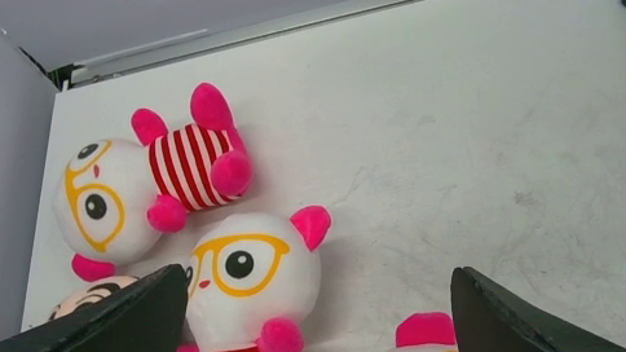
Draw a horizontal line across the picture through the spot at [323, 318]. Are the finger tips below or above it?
Above.

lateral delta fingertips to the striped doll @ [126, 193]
17.7 centimeters to the left.

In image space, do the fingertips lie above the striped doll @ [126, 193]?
No.

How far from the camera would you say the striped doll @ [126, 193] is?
43.0 centimeters.

